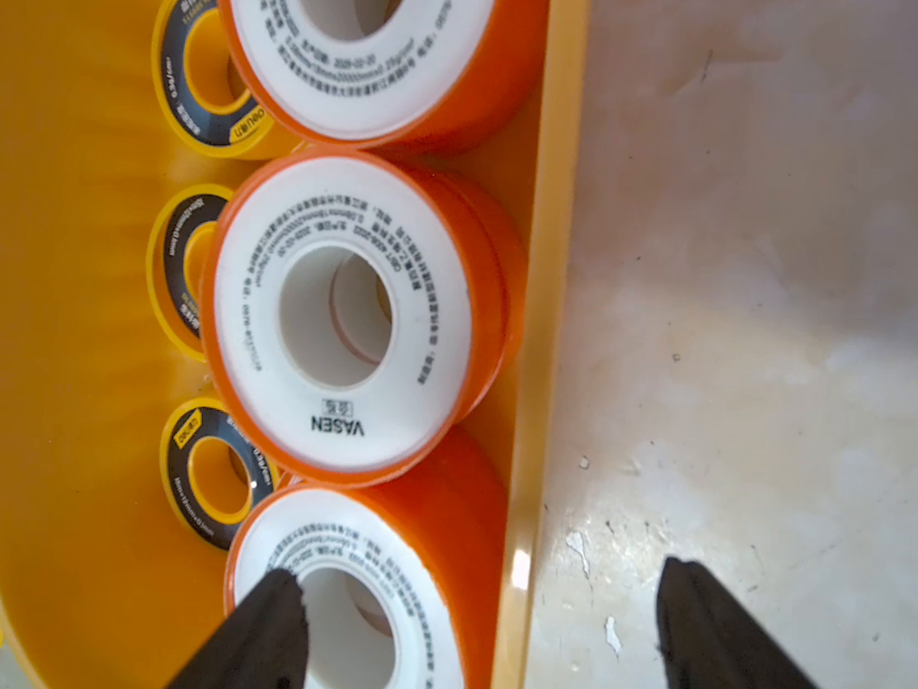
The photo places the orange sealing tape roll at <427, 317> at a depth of 12 centimetres.
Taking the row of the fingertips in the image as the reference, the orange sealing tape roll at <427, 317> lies above it.
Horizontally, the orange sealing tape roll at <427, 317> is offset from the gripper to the left.
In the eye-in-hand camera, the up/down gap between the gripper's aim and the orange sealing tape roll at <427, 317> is 3 centimetres up.
